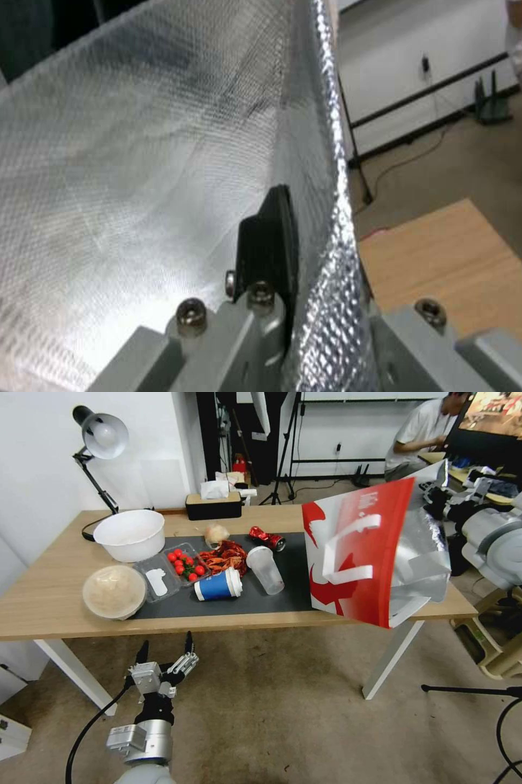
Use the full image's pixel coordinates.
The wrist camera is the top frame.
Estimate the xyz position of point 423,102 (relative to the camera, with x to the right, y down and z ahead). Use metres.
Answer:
(1.198, -0.515, 2.578)

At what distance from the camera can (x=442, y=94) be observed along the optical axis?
2552mm

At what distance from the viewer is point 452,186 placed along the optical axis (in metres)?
2.030

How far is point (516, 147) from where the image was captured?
205.2 cm

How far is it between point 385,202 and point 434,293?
177.7cm

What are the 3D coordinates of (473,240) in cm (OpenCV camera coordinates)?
(32.2, 5.1, 52.8)

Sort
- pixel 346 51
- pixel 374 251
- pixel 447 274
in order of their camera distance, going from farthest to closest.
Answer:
pixel 346 51, pixel 374 251, pixel 447 274

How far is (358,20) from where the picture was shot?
96.29 inches

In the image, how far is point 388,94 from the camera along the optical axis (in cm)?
259.5

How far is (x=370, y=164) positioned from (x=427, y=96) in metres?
0.543

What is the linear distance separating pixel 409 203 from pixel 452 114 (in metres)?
0.923

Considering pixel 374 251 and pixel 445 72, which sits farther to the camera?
pixel 445 72

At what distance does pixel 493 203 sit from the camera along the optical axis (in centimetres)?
178.1

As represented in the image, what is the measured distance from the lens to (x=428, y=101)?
2.572 m

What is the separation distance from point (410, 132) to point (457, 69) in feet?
1.472

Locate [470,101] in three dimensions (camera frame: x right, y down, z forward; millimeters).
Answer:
(1541, -517, 2561)

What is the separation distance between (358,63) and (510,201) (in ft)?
3.990

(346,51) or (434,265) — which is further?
(346,51)

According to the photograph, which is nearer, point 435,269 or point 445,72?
point 435,269

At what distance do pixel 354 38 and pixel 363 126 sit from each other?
495mm

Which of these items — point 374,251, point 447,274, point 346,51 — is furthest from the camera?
point 346,51

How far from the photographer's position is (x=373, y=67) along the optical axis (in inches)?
100.09

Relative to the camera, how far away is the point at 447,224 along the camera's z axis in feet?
1.915
